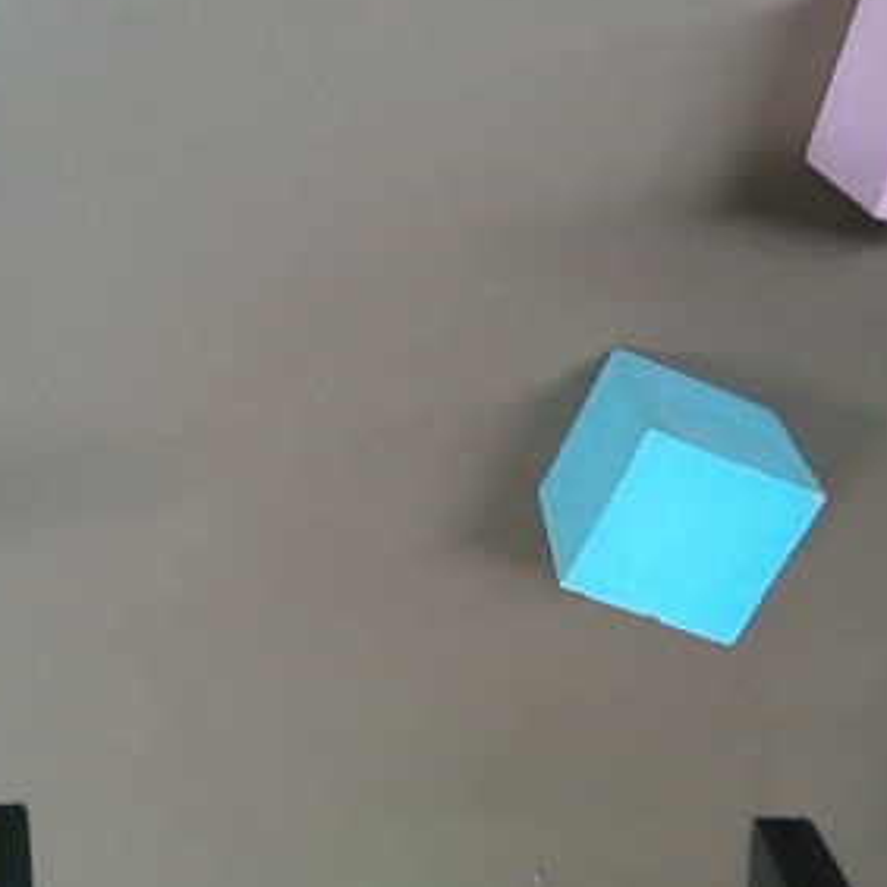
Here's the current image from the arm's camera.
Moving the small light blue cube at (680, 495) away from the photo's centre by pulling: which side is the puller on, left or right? Right
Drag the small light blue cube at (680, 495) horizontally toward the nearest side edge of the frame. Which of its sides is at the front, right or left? Right
